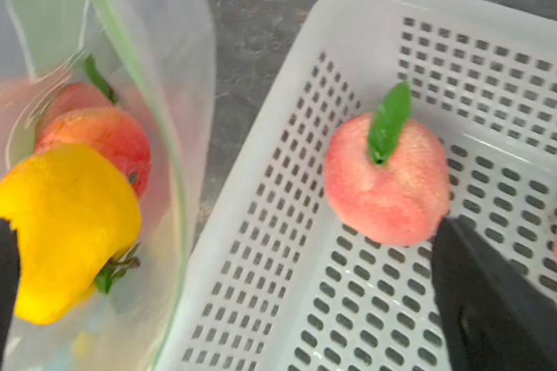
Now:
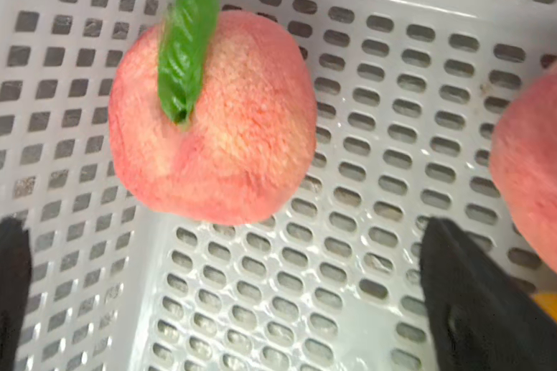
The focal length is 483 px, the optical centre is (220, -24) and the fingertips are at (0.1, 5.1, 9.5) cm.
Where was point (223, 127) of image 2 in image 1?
[406, 170]
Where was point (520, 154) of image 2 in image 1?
out of view
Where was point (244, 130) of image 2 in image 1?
[418, 174]
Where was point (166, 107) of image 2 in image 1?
[370, 155]
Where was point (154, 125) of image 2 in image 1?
[364, 161]
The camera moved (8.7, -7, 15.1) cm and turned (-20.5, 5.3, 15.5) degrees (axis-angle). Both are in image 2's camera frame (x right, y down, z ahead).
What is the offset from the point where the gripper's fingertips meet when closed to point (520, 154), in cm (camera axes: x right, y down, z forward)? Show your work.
Same point in image 1: out of view, so can't triangulate
Depth ≈ 13.6 cm
Right of the camera ≈ 8.4 cm
Down from the camera ≈ 4.7 cm
From the fingertips = (right, down, depth) - fingertips = (8.4, 4.7, 13.6) - (0.1, 5.1, 9.5) = (8.3, -0.4, 4.1) cm
If I closed now, would that point be between the fingertips? no
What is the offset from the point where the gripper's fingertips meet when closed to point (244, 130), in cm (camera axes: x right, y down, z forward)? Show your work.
Same point in image 1: (418, 174)
Lens distortion: small
Corrected for the turn = (418, 174) rotated by (20.5, -5.3, -15.5) degrees = (377, -58)
Disparity in y = -58 - 130 = -188 px
Pixels from centre = -58 - (-24) = -34 px
Depth = (focal length * move down - pixels from centre * move ahead) / disparity = (483 * (-7) - (-34) * 15.1) / (-188) = (-3381 - (-513.4)) / (-188) = -2867.6 / (-188) = 15.3 cm
Right of the camera ≈ 0.8 cm
Down from the camera ≈ 4.5 cm
From the fingertips = (right, down, depth) - fingertips = (0.8, 4.5, 15.3) - (0.1, 5.1, 9.5) = (0.7, -0.6, 5.8) cm
If I closed now, would that point be between the fingertips? no
